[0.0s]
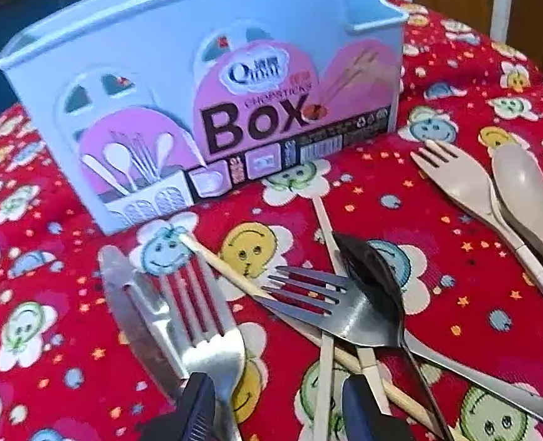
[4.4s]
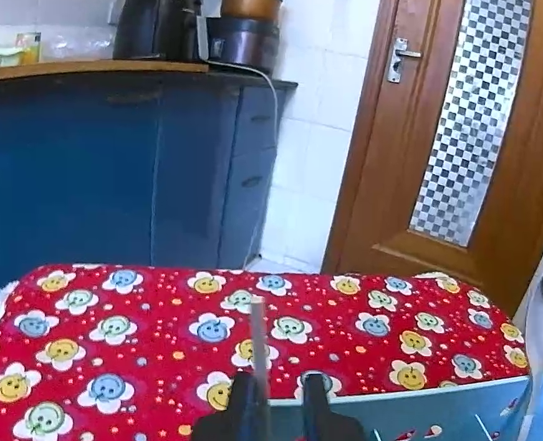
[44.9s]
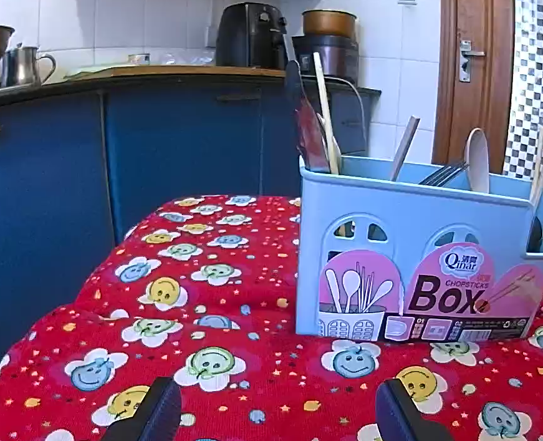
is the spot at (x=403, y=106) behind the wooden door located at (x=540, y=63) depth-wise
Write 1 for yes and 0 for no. 1
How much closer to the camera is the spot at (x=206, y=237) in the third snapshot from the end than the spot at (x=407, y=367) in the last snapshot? 3.2 centimetres
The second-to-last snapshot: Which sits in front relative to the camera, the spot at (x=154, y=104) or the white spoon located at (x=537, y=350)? the white spoon located at (x=537, y=350)
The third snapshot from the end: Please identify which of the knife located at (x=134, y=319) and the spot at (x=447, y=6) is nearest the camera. the knife located at (x=134, y=319)
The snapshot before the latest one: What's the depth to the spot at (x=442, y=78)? 125.2 centimetres
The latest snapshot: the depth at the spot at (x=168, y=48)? 128.9 centimetres
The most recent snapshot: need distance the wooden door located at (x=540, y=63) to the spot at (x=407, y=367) 151.8 centimetres
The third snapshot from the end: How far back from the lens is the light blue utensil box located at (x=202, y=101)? 15.9 centimetres
